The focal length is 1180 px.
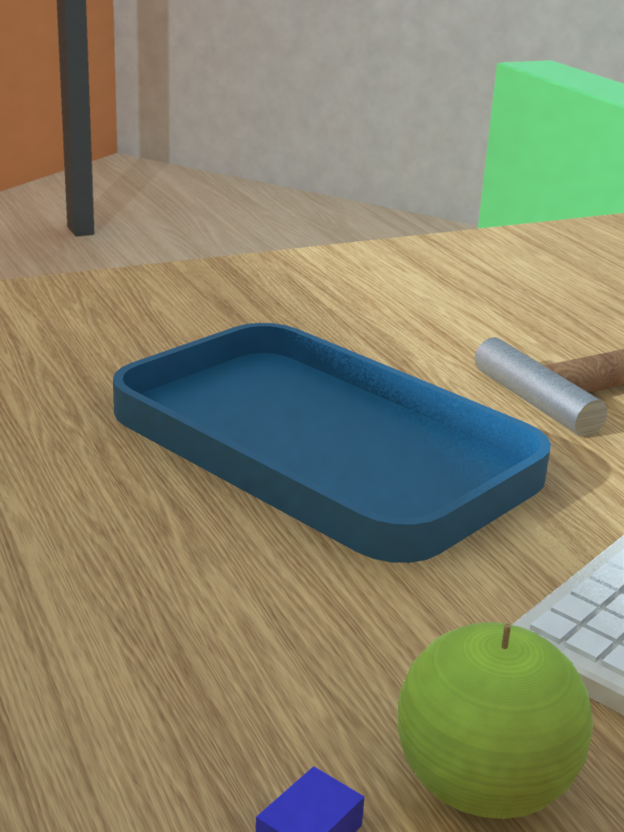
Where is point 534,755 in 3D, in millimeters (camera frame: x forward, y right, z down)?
(435, 82, 124)

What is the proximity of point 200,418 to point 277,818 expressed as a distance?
35.4 cm

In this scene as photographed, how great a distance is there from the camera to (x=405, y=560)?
630mm

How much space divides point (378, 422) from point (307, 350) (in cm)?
9.7

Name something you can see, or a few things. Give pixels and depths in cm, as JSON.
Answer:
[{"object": "tray", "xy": [335, 438], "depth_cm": 74.6}]

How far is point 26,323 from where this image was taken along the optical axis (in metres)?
0.893

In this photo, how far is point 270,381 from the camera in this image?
816mm

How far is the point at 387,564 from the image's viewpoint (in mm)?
629

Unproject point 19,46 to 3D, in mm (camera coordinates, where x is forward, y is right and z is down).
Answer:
(3779, -932, -1178)

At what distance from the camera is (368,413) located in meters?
0.779

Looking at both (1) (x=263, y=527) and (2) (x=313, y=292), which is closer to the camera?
(1) (x=263, y=527)

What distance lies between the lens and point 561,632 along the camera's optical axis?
1.820ft

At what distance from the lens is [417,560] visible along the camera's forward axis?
0.632m

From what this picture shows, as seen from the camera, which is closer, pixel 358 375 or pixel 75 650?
pixel 75 650

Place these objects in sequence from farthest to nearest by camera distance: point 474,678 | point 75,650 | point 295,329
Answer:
point 295,329 → point 75,650 → point 474,678

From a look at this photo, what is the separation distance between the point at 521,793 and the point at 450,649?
0.058 meters

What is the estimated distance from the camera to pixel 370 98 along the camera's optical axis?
12.478 feet

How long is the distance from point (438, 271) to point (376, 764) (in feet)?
2.020
